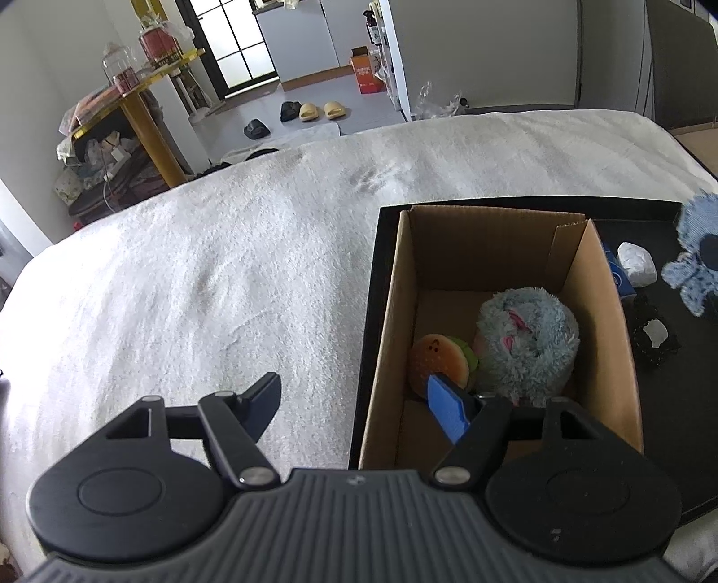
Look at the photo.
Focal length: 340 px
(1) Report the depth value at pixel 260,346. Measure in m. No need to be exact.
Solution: 0.30 m.
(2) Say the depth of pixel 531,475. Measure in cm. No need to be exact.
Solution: 5 cm.
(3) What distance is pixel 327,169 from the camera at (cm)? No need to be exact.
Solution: 46 cm.
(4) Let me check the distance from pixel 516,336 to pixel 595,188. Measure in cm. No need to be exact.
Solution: 30 cm.
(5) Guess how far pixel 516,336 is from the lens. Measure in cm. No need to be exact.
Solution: 18 cm.
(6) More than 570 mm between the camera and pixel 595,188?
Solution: No.
